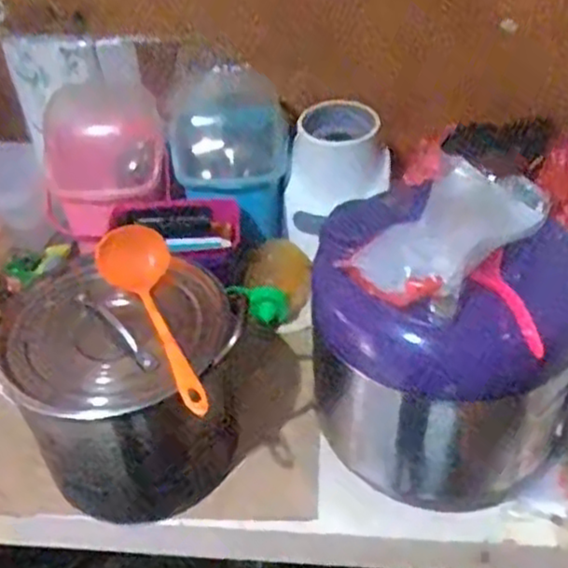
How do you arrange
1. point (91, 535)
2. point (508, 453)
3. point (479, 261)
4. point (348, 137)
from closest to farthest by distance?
point (479, 261) < point (508, 453) < point (91, 535) < point (348, 137)

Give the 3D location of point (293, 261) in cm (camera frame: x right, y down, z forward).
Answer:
(1.3, -3.2, 103.9)

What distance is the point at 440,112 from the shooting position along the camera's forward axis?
1.086 m

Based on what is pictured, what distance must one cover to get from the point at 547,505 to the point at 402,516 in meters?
0.152

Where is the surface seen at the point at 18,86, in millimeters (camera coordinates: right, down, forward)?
(-381, -284, 1065)

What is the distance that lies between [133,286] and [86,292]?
0.050 metres

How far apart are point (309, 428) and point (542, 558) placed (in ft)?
0.934

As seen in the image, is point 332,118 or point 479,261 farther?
point 332,118

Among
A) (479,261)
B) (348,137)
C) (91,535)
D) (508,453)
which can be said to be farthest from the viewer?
(348,137)

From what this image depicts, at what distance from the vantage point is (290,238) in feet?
3.434

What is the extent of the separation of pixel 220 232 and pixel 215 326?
0.965ft

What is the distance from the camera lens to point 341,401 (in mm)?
771

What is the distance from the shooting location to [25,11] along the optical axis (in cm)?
105.7

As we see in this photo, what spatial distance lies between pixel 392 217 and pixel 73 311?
342 mm

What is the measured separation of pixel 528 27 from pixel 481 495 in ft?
2.136

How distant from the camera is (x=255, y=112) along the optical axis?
1.043 meters

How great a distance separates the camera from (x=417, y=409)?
2.357ft

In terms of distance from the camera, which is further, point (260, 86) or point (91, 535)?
point (260, 86)

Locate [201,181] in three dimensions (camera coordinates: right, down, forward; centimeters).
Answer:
(-11.2, -14.0, 100.9)

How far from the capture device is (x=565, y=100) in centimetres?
103.5

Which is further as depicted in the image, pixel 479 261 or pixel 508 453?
pixel 508 453

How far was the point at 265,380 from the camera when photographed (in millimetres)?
919

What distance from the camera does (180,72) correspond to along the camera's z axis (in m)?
1.026
